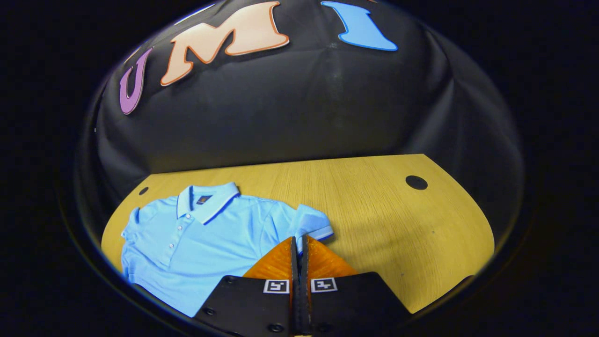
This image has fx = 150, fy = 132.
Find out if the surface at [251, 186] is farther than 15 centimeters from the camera yes
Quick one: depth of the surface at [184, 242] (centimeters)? 17.4 centimeters.
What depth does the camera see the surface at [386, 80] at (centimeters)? I'd estimate 26.2 centimeters.
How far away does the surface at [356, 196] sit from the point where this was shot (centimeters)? Approximately 26.1 centimeters.
